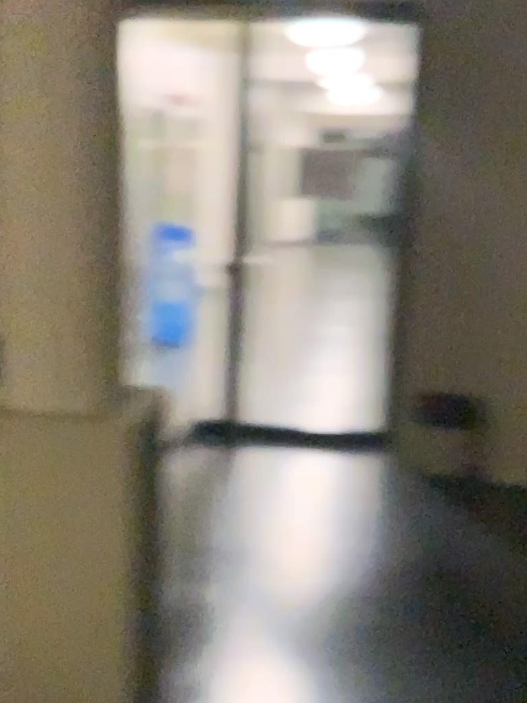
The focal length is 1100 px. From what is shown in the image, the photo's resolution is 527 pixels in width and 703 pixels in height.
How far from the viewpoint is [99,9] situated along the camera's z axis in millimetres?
2568

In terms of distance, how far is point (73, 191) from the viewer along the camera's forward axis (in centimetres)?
265

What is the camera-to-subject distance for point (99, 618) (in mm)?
2717

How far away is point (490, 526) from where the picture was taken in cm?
491

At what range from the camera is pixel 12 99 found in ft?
8.42

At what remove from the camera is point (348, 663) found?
348cm

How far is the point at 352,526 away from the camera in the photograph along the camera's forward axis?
485 cm

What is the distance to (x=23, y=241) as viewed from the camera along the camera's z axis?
2.63 m
